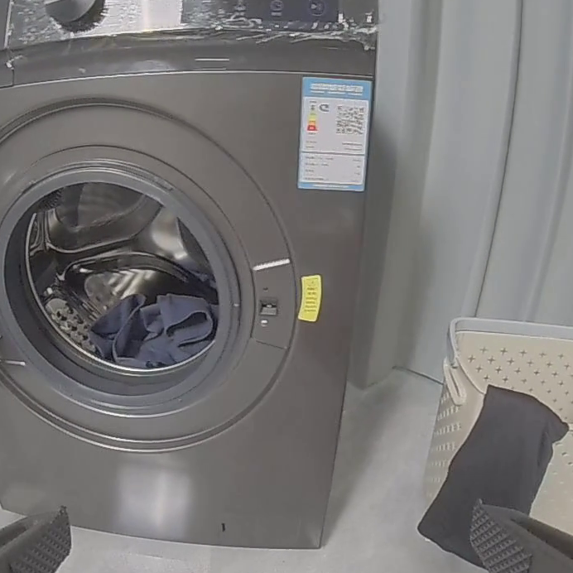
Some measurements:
When the small white label is moved to the blue garment at (x=143, y=333), does it go right or left in the photo? left
With respect to the small white label, where is the blue garment at (x=143, y=333) in depth from the camera: closer or farther? farther
To put the small white label at the cloth at (x=503, y=460), which way in the frame must it move? Answer with up or down. down
Is the cloth at (x=503, y=460) to the left or right of the blue garment at (x=143, y=333) in the image? right
Which way does the blue garment at (x=143, y=333) have to go in the picture to reach the small white label? Up or down? up
Robot gripper fingers open to 0.03 metres: is the small white label too wide to fit between them? Answer yes or no. yes
